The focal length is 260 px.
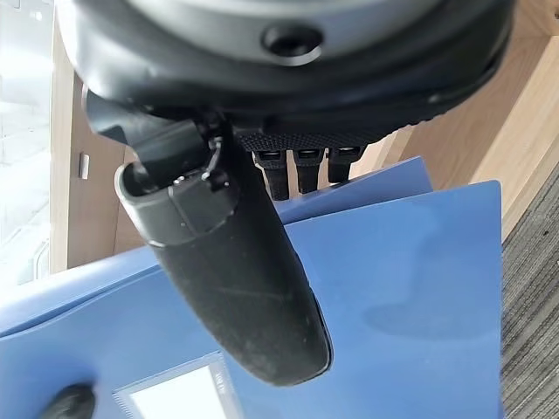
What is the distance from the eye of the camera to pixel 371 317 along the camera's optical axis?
0.183 metres

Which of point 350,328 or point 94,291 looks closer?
point 94,291

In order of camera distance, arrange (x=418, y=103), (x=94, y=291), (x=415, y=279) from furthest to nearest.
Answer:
(x=415, y=279), (x=94, y=291), (x=418, y=103)

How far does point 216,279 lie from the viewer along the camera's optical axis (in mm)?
61

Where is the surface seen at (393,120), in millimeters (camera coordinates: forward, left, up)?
(60, -26, 22)

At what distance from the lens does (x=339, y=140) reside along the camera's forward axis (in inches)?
2.84

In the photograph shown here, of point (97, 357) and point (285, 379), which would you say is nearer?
point (285, 379)

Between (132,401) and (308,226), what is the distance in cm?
12.0

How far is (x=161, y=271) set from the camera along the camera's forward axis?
0.089 m

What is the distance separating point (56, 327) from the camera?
97 mm

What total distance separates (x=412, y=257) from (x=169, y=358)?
12.2 centimetres

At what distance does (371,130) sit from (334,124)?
0.012 meters

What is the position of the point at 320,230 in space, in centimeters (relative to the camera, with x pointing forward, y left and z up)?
(10.3, -1.7, -0.5)

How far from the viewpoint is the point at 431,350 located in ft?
0.514

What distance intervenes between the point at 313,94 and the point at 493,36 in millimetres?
34

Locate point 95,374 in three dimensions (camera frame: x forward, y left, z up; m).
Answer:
(0.117, 0.082, -0.070)

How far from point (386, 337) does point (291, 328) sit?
154 mm

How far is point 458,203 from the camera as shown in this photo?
4.45 inches

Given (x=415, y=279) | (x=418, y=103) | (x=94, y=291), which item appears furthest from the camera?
(x=415, y=279)

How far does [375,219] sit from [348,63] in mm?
69

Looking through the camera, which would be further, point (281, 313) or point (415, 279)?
point (415, 279)

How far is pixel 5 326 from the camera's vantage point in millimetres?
92

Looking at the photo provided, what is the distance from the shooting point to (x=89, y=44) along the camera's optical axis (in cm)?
4.4
